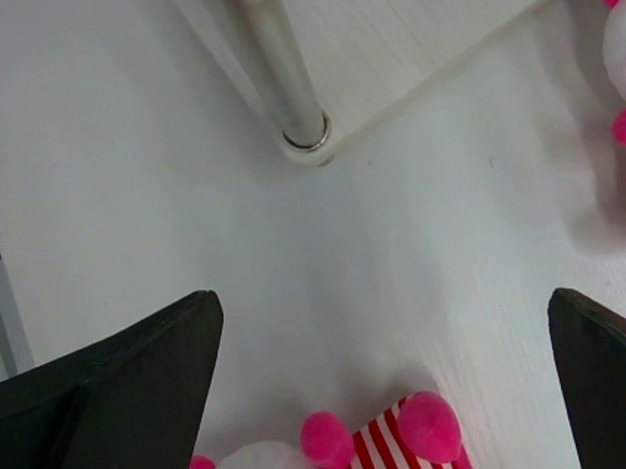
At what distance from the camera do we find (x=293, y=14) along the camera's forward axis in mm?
356

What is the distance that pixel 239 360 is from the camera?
0.409 m

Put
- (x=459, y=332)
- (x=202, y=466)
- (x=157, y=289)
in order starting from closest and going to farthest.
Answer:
(x=202, y=466) → (x=459, y=332) → (x=157, y=289)

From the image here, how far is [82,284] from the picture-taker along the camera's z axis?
426 mm

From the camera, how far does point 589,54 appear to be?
395 millimetres

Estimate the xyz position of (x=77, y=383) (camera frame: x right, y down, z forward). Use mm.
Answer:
(-35, 22, 91)

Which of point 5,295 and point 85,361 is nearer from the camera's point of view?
point 85,361

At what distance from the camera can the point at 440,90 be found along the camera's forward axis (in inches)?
15.97

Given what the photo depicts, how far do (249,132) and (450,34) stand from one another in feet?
0.514

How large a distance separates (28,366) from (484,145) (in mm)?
358

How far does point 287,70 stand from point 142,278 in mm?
238

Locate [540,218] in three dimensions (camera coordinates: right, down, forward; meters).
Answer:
(0.160, -0.012, 0.391)

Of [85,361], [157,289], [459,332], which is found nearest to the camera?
[85,361]

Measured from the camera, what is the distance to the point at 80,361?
102 millimetres

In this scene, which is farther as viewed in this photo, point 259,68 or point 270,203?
point 270,203

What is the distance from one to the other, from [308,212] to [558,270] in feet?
0.590

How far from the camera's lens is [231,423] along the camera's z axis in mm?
407

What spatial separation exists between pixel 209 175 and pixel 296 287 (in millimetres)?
101

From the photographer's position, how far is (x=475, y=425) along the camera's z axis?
0.387 m

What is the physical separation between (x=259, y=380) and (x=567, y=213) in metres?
0.245

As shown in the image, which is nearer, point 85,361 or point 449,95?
point 85,361

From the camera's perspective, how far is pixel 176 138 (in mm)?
425

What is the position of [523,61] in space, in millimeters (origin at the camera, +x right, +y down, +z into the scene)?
(151, -125, 400)
